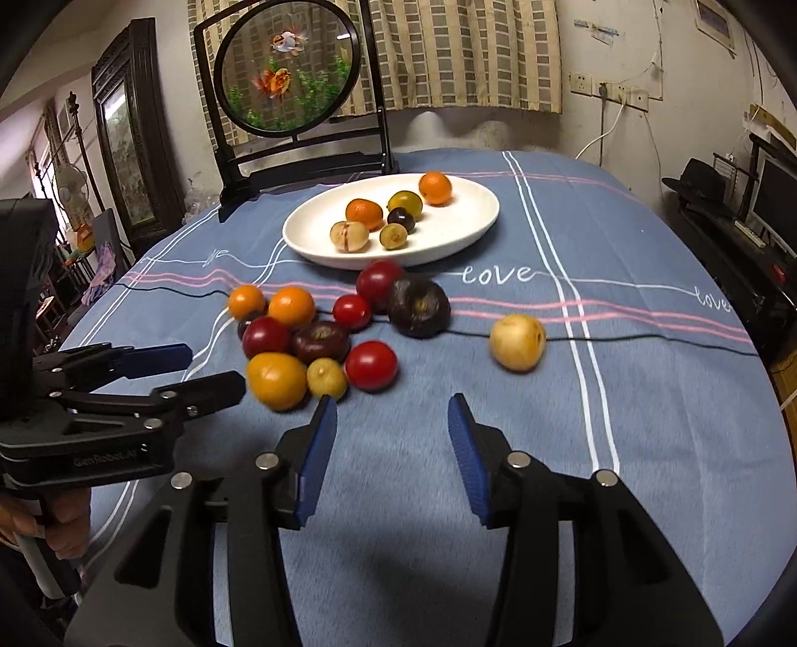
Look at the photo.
> If I put my fingers on the left side of the red tomato located at (x=372, y=362), from the camera's view, are they between the red tomato located at (x=372, y=362) and the pale yellow round fruit located at (x=518, y=338)?
no
> If a cursor that belongs on the red tomato located at (x=372, y=362) sat on the pale yellow round fruit located at (x=518, y=338) instead, which way would it be off, right or left?
right
